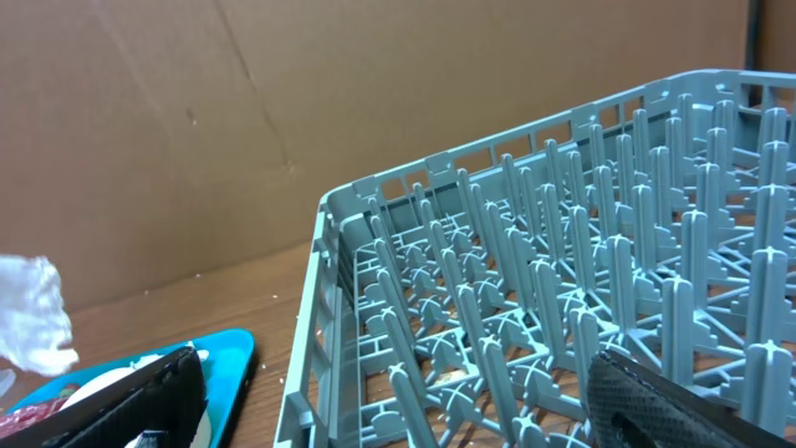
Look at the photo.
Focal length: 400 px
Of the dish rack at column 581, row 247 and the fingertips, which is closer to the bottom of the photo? the fingertips
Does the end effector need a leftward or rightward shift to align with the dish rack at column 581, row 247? right
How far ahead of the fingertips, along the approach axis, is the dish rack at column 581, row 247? approximately 215 mm
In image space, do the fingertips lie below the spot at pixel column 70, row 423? no
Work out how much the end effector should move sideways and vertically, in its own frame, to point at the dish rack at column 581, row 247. 149 mm to the right, 81 mm down
